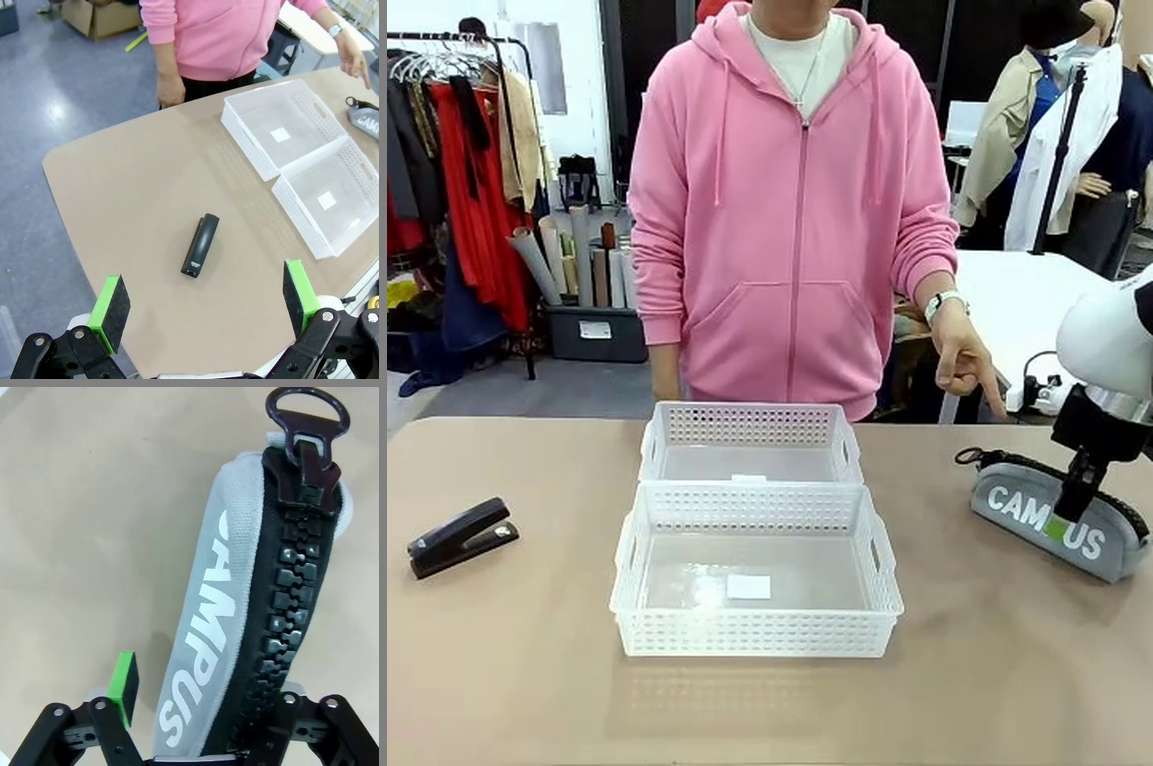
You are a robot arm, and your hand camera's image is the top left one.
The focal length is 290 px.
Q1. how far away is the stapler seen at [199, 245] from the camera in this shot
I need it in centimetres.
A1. around 51.0 centimetres

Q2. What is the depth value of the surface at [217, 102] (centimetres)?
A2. around 72.9 centimetres

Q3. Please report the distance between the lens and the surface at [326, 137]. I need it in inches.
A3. around 29.1 inches

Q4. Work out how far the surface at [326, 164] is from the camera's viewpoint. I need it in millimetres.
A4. around 713 millimetres

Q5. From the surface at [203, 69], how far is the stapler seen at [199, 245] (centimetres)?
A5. around 57.5 centimetres

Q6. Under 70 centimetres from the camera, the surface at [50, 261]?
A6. no

